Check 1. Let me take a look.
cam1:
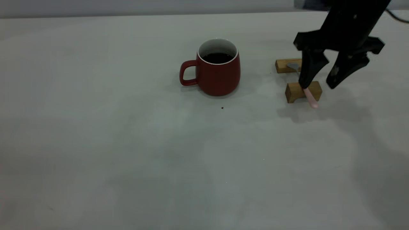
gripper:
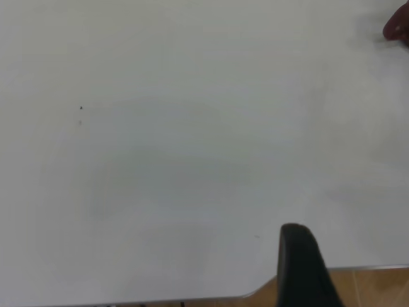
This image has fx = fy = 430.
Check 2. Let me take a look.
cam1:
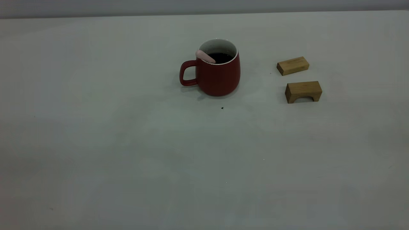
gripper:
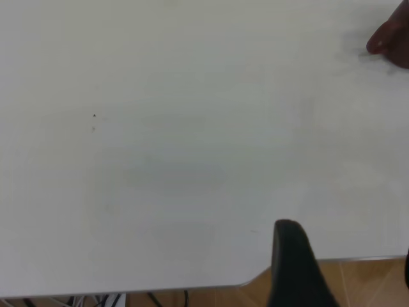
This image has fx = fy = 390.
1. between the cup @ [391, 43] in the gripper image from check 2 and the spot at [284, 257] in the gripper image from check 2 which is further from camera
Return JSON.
{"estimate": "cup @ [391, 43] in the gripper image from check 2"}
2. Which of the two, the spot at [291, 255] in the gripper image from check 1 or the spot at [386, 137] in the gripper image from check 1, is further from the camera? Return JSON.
{"estimate": "spot at [386, 137] in the gripper image from check 1"}
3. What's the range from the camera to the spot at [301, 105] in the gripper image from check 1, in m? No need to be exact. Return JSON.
{"estimate_m": 0.55}
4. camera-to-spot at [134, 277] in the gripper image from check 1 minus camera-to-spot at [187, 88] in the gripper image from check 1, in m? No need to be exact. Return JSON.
{"estimate_m": -0.10}
